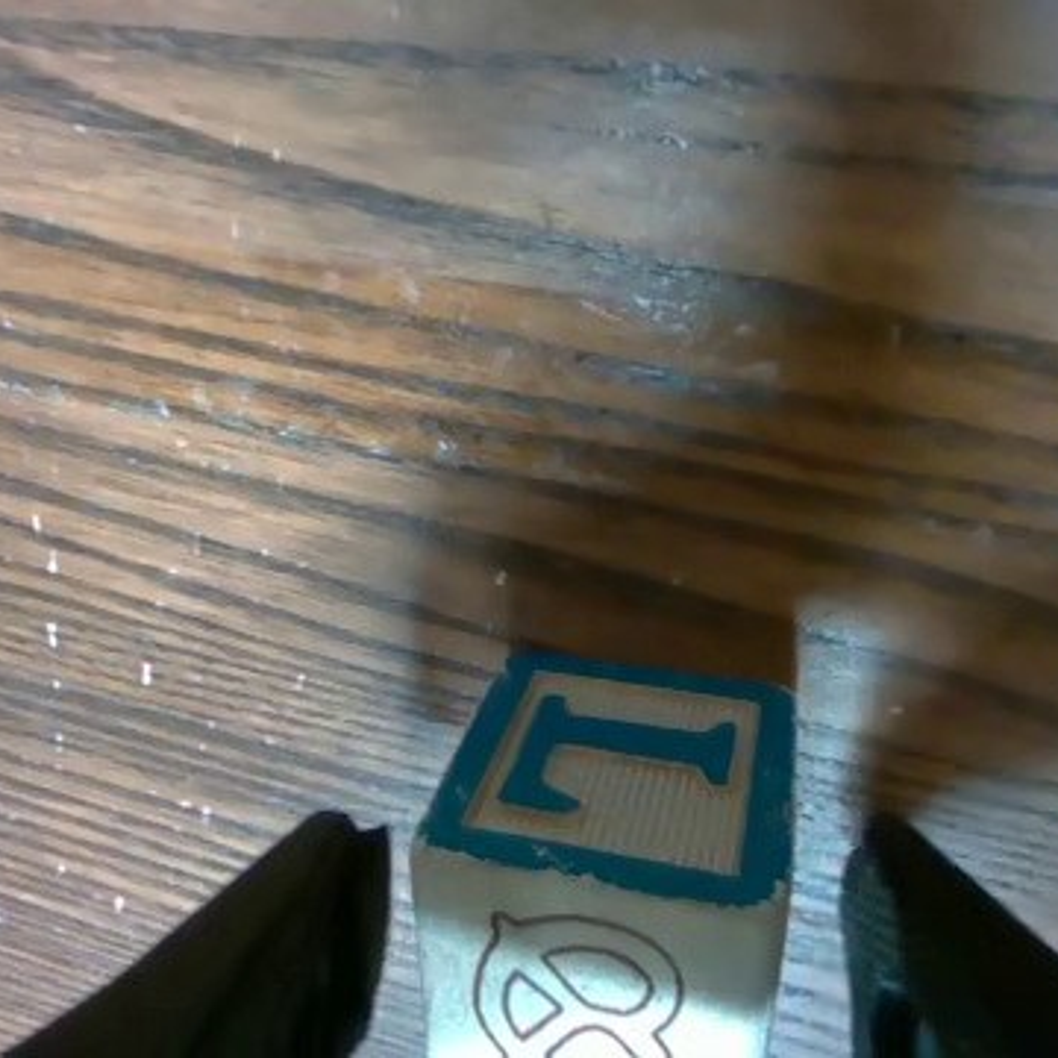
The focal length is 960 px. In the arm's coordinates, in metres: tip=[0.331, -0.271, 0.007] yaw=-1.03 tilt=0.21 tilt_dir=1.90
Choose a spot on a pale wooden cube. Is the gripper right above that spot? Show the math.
Pale wooden cube: at (601, 853)
Spot straight below the gripper: (572, 868)
Error right in the picture ≈ 0.006 m
Error up in the picture ≈ 0.015 m
Picture right, in the arm's axes = (cos(yaw), sin(yaw)) = (cos(-1.03), sin(-1.03)) = (0.515, -0.857)
Picture up, in the arm's axes = (-sin(yaw), cos(yaw)) = (0.857, 0.515)
Move = error right * picture right + error up * picture up = 0.006 * (0.515, -0.857) + 0.015 * (0.857, 0.515) = (0.016, 0.003) m
Target = tip + move = (0.331, -0.271) + (0.016, 0.003) = (0.347, -0.268) m
Distance to move = sqrt(0.016^2 + 0.003^2) = 0.016 m
Lined up (within 0.02 m)? 0.016 < 0.02, so yes
